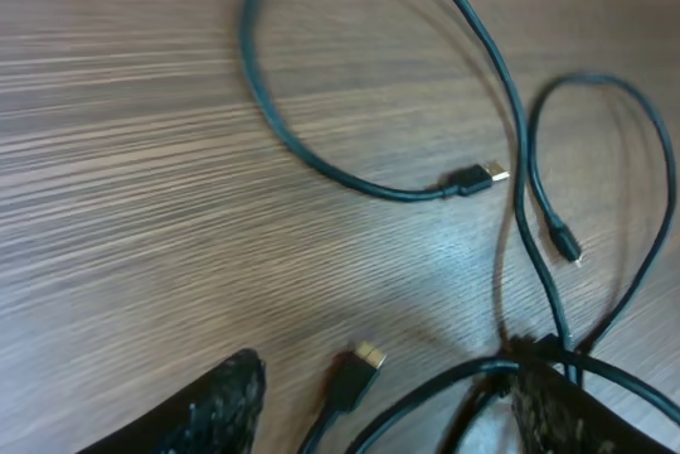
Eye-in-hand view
Say how far the tool tip is from the gold-tipped plug at (367, 355). Roughly is fine. Reply in plain English.
Measured from the fingertips, the gold-tipped plug at (367, 355) is 9 cm away.
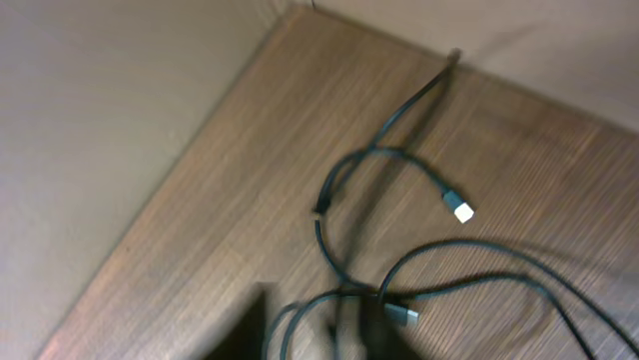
Say how far the tool tip is from the white plug at (462, 211). Roughly is fine. Reply in plain English.
Measured from the fingertips, the white plug at (462, 211) is 25 cm away.
